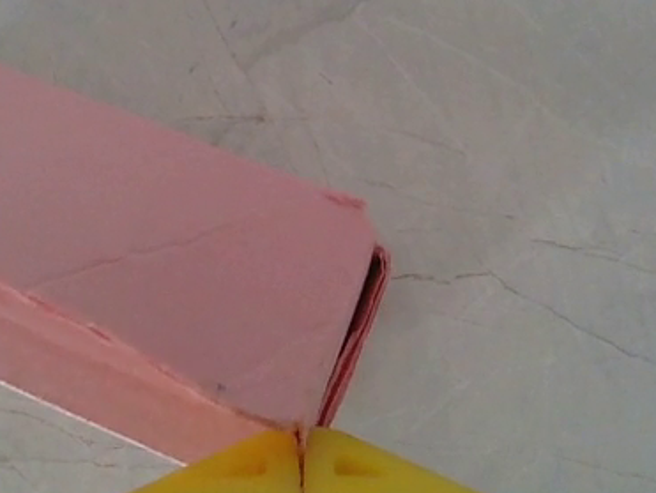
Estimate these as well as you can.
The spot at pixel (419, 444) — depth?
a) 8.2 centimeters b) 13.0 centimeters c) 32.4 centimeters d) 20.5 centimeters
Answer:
d
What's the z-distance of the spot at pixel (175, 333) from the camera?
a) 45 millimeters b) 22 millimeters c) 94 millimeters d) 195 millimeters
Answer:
c
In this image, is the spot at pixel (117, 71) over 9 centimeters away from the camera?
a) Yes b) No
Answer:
a
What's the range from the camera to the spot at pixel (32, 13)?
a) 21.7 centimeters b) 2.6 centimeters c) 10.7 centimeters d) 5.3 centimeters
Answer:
a
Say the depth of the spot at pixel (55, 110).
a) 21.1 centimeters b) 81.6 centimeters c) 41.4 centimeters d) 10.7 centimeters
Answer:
d
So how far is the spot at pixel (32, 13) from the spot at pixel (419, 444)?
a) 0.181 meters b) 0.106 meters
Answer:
a
